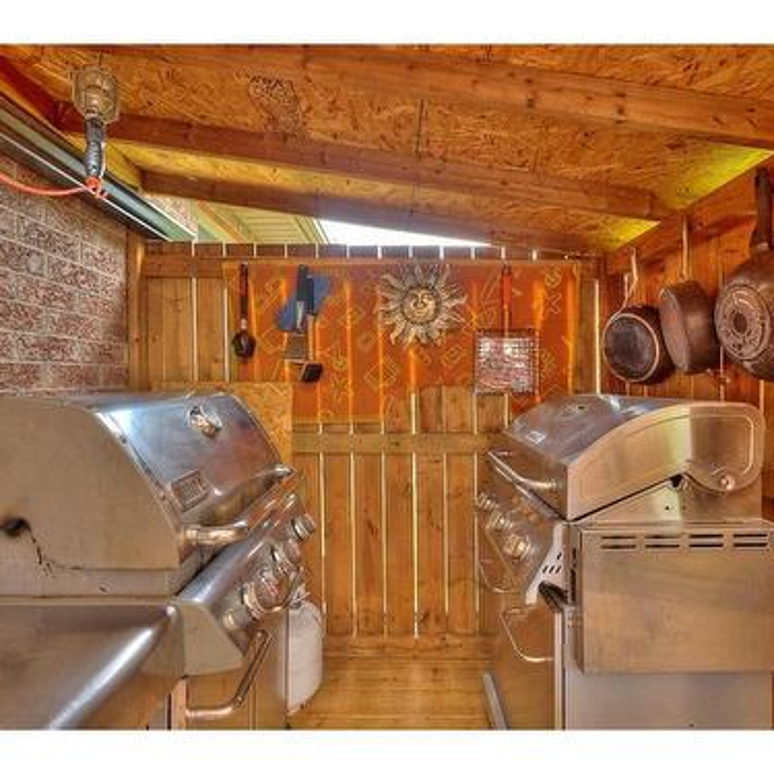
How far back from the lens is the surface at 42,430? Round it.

~102 centimeters

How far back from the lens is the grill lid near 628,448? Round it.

~131 centimeters

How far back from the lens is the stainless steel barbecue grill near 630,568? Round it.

~123 centimeters

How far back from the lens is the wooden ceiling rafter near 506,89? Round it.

~128 centimeters

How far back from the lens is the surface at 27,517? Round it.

~101 centimeters

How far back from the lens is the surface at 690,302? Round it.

~154 centimeters

